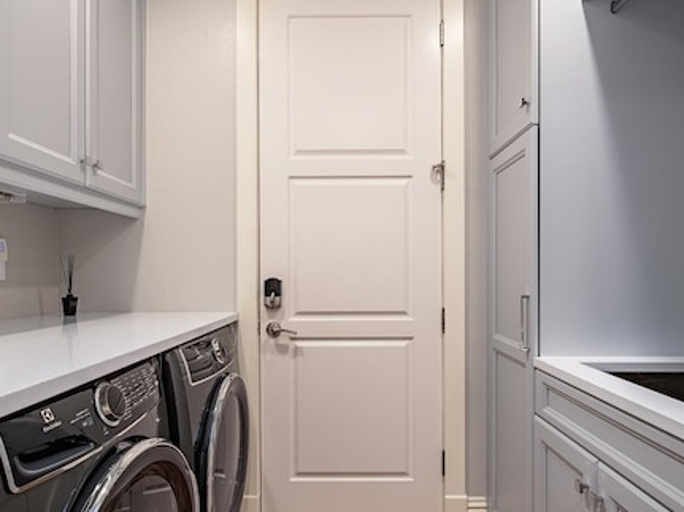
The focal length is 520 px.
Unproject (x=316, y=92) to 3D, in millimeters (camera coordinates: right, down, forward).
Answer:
(-105, -675, 2179)

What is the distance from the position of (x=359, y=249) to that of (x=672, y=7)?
1288 mm

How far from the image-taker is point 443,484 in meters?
2.11

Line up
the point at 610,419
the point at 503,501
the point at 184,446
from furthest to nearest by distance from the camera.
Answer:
the point at 503,501 > the point at 184,446 > the point at 610,419

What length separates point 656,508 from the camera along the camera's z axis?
3.20ft

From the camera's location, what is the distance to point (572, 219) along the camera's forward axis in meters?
1.56

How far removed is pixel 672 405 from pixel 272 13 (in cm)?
200

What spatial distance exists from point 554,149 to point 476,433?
121 centimetres

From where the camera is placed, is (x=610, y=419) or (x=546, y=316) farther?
(x=546, y=316)

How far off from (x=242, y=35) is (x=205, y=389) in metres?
1.46

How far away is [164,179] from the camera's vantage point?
2232 mm

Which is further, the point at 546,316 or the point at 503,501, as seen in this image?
the point at 503,501

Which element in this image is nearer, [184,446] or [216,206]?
[184,446]

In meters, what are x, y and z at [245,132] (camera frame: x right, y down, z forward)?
(-0.40, -0.51, 2.18)

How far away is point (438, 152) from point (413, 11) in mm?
594

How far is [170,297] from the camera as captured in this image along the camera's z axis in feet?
7.22

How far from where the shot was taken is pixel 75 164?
162 centimetres

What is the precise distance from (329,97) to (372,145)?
0.87 feet

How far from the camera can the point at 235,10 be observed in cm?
222

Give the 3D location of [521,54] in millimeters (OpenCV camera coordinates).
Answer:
(591, -661, 1730)

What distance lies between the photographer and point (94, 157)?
1745mm

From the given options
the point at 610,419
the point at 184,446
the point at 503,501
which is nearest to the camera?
the point at 610,419

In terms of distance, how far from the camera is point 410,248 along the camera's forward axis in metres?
2.15
